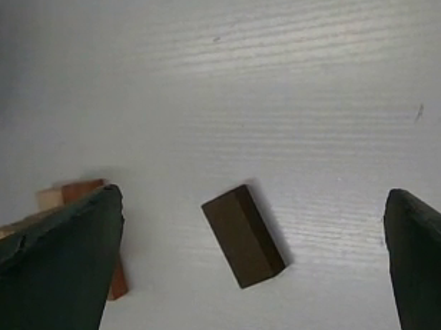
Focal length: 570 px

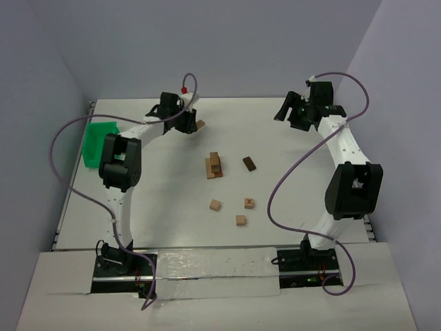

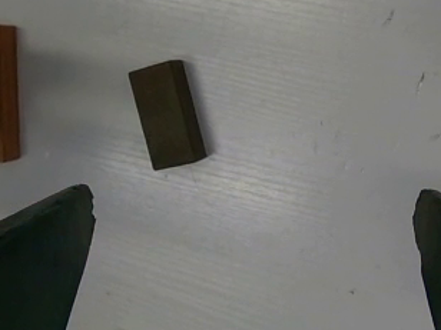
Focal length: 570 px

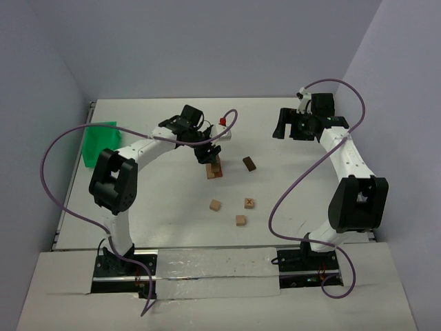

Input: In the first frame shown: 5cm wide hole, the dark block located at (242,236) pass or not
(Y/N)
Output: Y.
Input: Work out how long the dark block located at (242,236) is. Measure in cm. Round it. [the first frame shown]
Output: 6cm.
